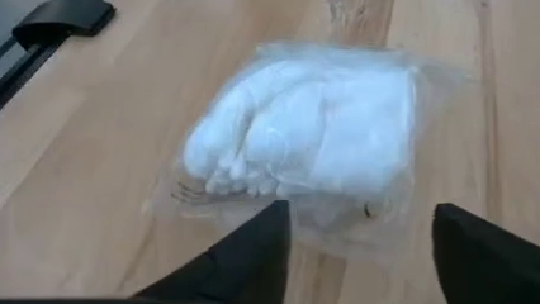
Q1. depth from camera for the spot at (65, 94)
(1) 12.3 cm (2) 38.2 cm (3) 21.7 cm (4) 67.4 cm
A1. (3)

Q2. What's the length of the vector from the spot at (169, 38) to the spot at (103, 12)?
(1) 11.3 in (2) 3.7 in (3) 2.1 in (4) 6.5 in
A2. (3)

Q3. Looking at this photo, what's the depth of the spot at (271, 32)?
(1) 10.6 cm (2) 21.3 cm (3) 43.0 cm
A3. (2)

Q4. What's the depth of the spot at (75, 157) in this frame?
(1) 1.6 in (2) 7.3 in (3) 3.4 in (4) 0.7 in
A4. (2)

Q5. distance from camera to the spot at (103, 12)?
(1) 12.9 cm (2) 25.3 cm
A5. (2)

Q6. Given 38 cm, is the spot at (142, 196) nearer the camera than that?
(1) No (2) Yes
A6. (2)

